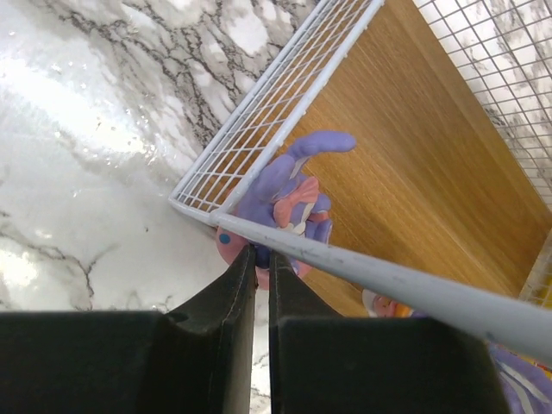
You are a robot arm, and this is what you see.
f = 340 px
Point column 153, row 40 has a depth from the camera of 16.4 cm.
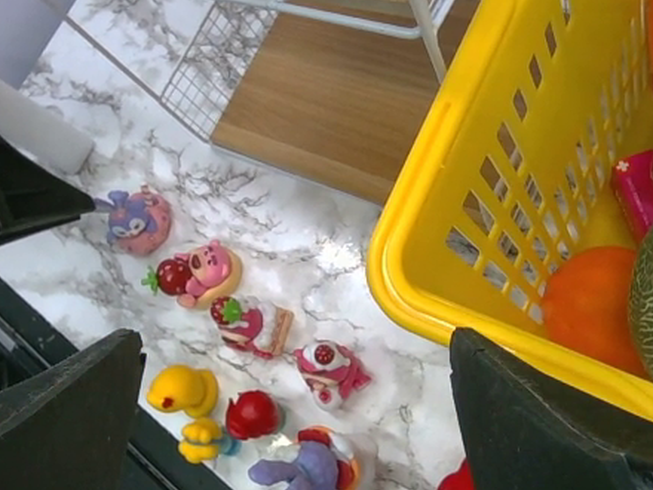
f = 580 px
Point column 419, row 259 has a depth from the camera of 20.3 cm.
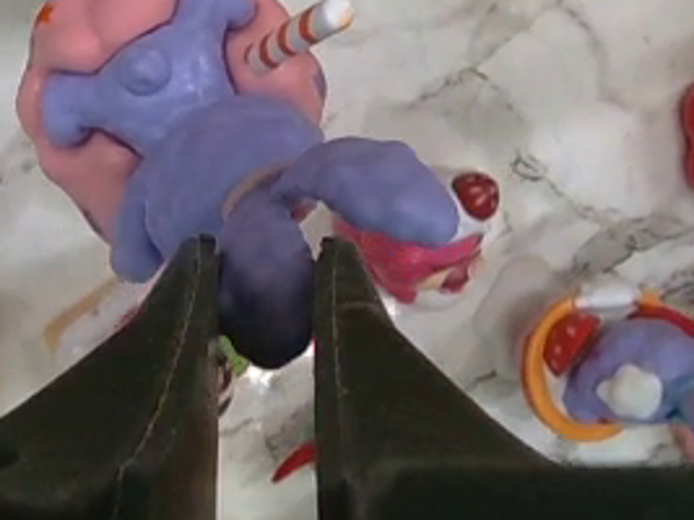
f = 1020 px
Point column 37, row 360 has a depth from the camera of 29.2 cm.
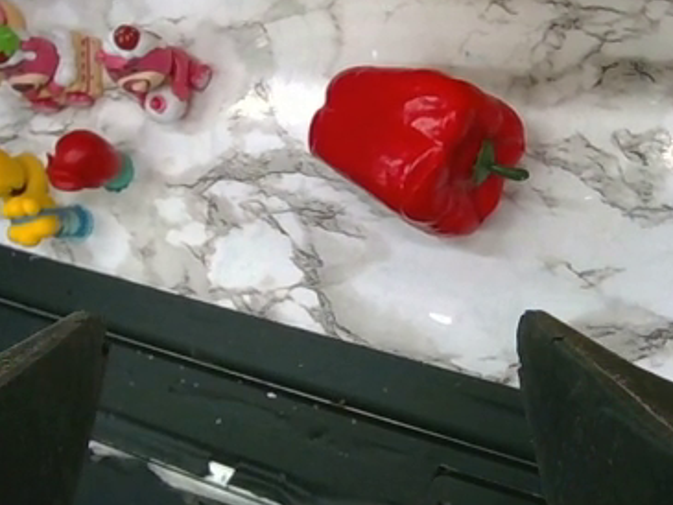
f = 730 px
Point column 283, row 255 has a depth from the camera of 39.7 cm.
